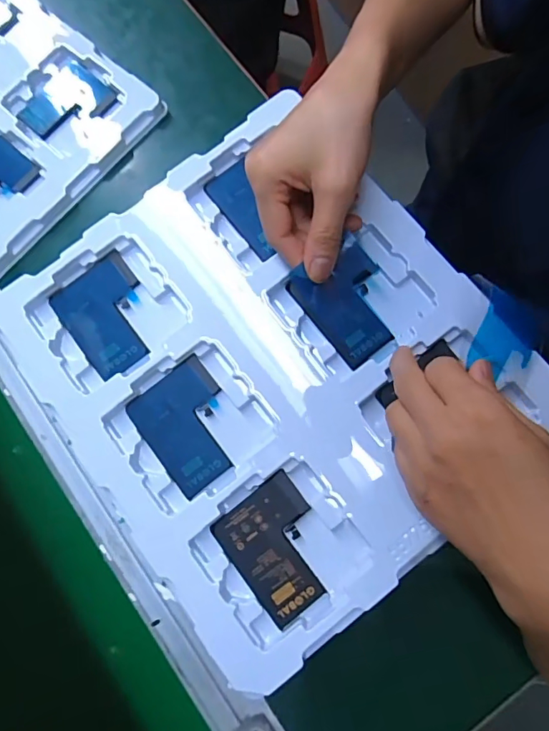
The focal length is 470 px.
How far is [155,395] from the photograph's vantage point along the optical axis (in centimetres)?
33.0

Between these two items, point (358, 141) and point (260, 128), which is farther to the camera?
point (260, 128)

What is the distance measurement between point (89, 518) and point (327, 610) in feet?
0.677

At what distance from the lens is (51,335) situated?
1.117 ft

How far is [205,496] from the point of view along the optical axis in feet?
1.016

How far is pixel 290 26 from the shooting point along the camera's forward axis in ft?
3.514

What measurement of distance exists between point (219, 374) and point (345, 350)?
8.9 centimetres

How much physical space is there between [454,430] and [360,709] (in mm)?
310

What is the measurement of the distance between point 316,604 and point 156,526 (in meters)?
0.114

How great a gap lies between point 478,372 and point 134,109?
0.381 meters

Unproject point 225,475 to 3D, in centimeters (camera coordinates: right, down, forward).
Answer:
(-3.2, 7.4, 31.9)

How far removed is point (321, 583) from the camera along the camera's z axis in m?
0.300

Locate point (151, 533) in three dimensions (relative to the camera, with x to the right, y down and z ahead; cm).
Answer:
(-7.8, 10.8, 30.8)

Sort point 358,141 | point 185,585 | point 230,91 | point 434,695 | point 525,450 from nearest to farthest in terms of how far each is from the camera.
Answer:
point 525,450, point 358,141, point 185,585, point 434,695, point 230,91

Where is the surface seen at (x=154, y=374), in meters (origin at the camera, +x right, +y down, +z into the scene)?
(-0.082, 0.006, 0.332)

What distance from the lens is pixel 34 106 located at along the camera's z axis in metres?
0.446

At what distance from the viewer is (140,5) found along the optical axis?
463 millimetres

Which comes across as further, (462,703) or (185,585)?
(462,703)

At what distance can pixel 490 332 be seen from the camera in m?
0.308

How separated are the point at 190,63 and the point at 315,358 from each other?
0.330 metres

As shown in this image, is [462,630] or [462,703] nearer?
[462,703]

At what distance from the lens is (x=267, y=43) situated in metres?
0.710

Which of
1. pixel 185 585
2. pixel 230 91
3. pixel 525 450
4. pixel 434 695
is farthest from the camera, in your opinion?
pixel 230 91
